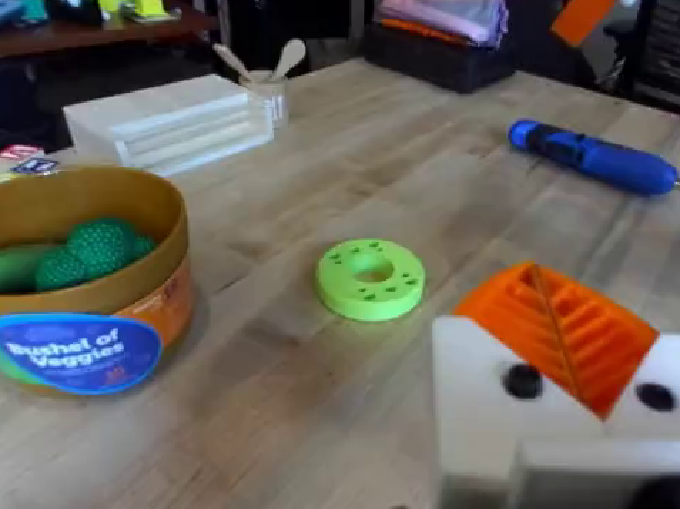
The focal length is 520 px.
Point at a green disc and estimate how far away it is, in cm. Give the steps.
Location: (369, 268)
Edge pixels: (317, 280), (424, 280)
Apparent size = 424 - 317 = 107 px
Actual size: about 8.5 cm
Depth = focal length * actual size / apparent size = 520 * 8.5 / 107 = 41.3 cm
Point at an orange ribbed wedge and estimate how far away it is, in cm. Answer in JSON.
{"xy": [572, 332], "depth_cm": 13.4}
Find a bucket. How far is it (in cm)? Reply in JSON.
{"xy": [77, 340], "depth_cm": 28.0}
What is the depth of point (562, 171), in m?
0.64
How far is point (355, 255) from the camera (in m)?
0.43
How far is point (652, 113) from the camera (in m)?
0.83
